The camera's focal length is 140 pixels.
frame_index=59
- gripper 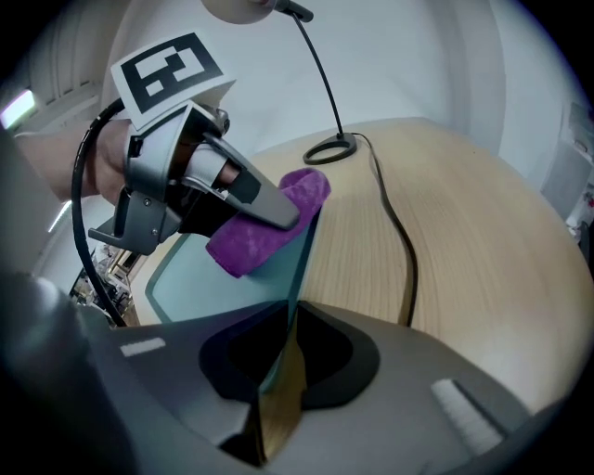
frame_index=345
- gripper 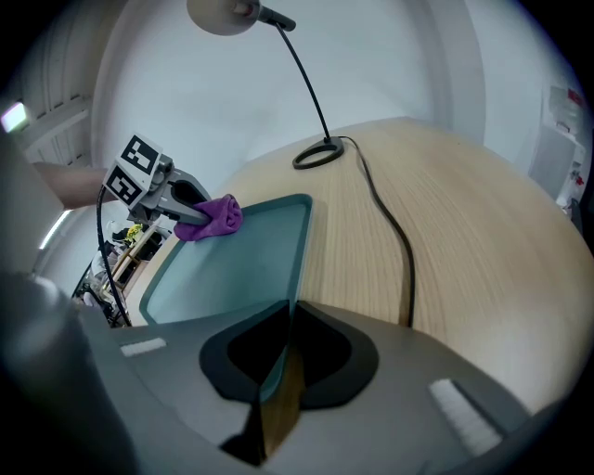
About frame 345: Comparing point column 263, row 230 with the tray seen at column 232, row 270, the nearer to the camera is the tray seen at column 232, row 270.
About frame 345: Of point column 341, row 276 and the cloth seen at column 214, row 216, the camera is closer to point column 341, row 276.
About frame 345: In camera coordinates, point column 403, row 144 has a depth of 9 inches.
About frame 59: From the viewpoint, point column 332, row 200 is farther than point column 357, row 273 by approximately 3 inches.
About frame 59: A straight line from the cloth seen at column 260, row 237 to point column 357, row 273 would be 3 inches long.
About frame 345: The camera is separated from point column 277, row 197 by 10 inches.
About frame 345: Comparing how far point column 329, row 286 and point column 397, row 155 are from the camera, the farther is point column 397, row 155.
